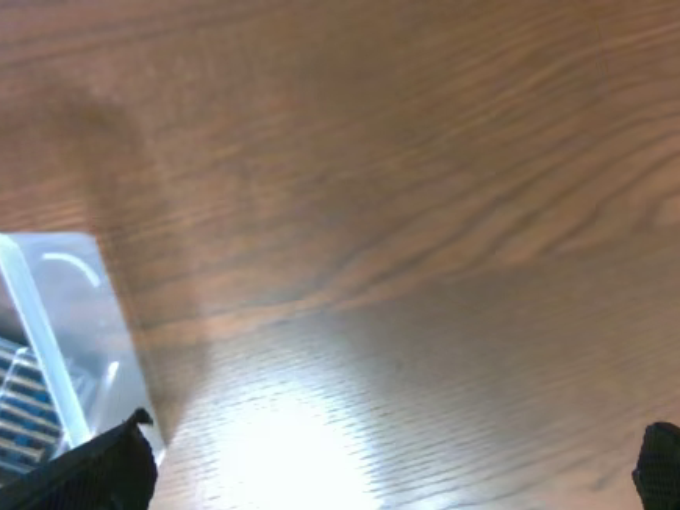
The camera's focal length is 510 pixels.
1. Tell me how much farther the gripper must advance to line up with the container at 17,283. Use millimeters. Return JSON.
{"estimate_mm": 134}
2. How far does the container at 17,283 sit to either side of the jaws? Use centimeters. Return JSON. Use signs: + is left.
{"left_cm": 17.1}
